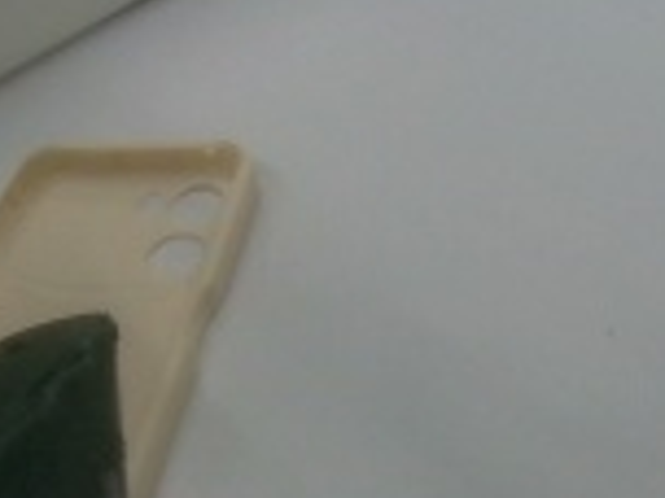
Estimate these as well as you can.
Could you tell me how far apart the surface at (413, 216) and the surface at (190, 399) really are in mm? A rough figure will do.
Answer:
Roughly 83 mm
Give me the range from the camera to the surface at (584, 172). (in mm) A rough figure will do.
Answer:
Roughly 276 mm
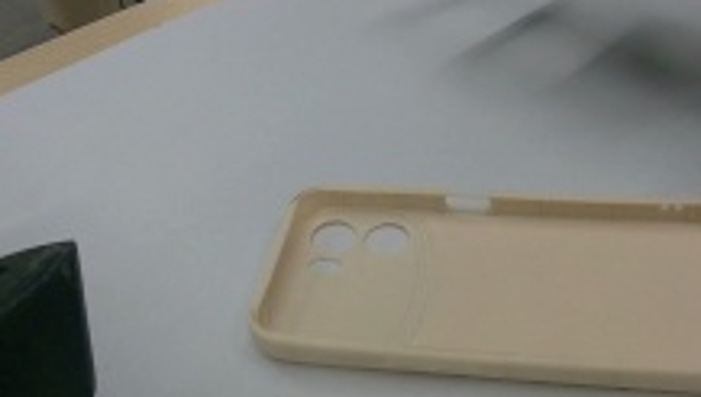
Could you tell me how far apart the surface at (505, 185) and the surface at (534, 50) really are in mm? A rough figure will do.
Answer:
Roughly 124 mm
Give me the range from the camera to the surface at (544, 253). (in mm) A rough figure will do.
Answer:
Roughly 261 mm
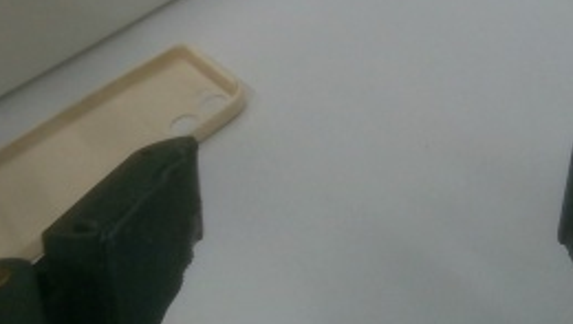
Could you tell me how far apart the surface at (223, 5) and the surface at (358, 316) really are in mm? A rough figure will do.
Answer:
Roughly 254 mm
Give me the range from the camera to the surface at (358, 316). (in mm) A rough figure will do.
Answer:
Roughly 196 mm
